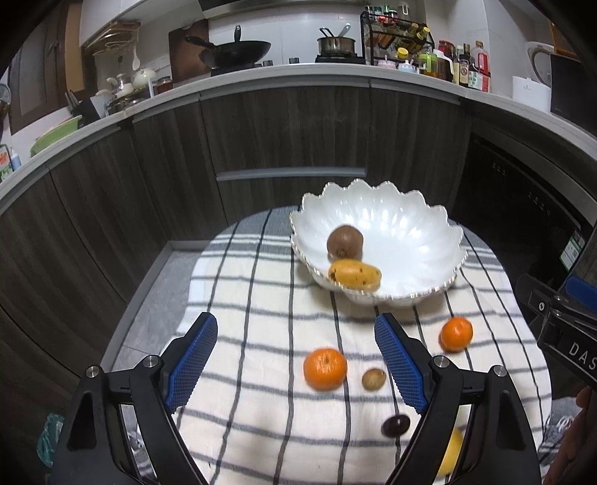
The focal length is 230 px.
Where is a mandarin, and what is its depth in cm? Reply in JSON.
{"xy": [324, 366], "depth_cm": 21.3}
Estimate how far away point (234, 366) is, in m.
0.248
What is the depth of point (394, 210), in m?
0.421
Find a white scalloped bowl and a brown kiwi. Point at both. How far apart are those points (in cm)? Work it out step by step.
White scalloped bowl: pixel (409, 240), depth ≈ 39.1 cm
Brown kiwi: pixel (345, 241), depth ≈ 33.4 cm
Offset in the image plane ≈ 13.9 cm
Depth offset = 39.1 - 33.4 = 5.7 cm
Straight-line distance = √(offset in the image plane² + depth offset²) = √(13.9² + 5.7²) = 15.0 cm
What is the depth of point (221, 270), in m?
0.376
